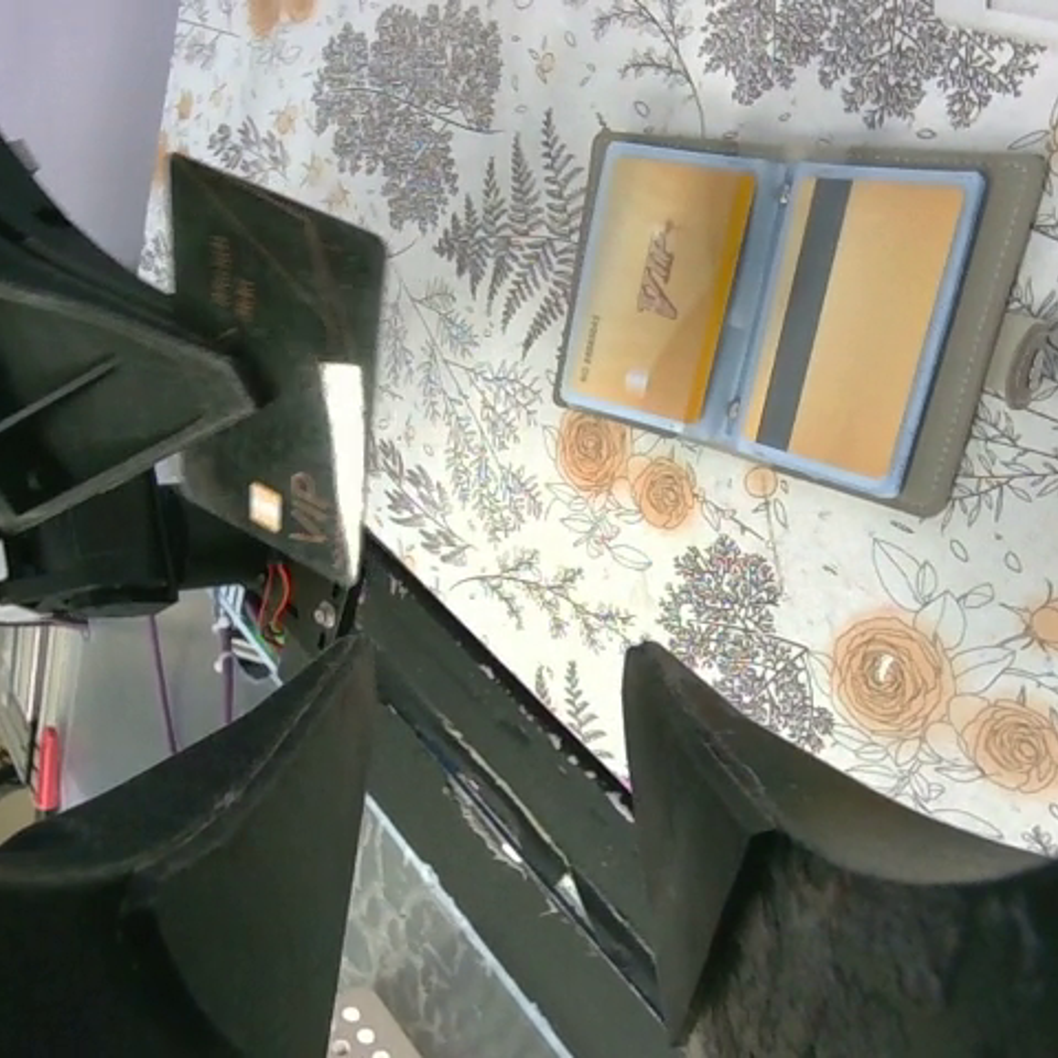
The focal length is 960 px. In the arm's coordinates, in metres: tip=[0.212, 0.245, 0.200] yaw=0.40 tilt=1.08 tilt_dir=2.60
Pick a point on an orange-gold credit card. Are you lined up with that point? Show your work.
Orange-gold credit card: at (668, 281)
Spot straight below the gripper: (994, 564)
Offset right in the image: about -0.106 m
Offset up in the image: about 0.094 m
Image right, in the arm's axes = (cos(yaw), sin(yaw)) = (cos(0.40), sin(0.40)) = (0.921, 0.389)
Image up, in the arm's axes = (-sin(yaw), cos(yaw)) = (-0.389, 0.921)
Move = offset right * image right + offset up * image up = -0.106 * (0.921, 0.389) + 0.094 * (-0.389, 0.921) = (-0.134, 0.045) m
Goal = tip + move = (0.212, 0.245) + (-0.134, 0.045) = (0.078, 0.290) m
Length of the move = sqrt((-0.134)^2 + 0.045^2) = 0.141 m
Lined up (within 0.02 m)? 0.141 >= 0.02, so no
